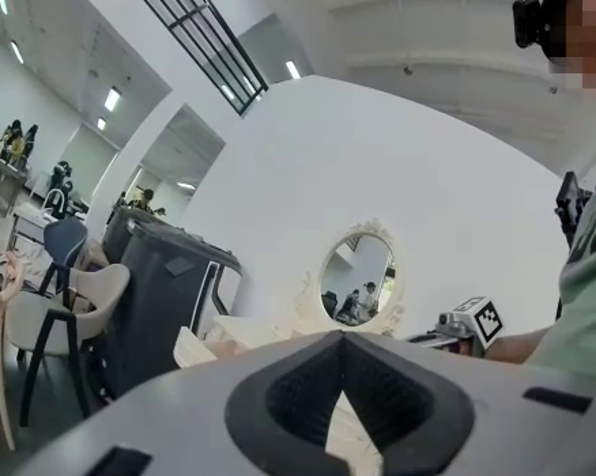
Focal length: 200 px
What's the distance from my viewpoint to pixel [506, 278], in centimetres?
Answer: About 71.7 cm.
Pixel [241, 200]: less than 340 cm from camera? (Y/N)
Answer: Y.
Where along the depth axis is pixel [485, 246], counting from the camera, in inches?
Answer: About 32.6 in.
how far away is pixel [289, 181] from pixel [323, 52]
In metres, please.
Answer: About 3.799 m.
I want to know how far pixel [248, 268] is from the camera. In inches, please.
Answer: About 64.4 in.
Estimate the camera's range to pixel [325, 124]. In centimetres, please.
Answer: About 186.3 cm.
